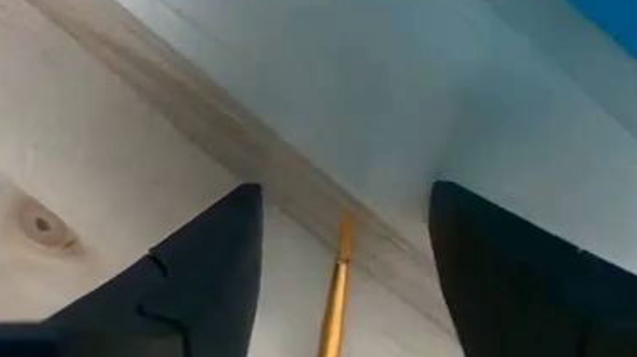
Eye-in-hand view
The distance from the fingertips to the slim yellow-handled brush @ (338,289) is 0.7 inches.
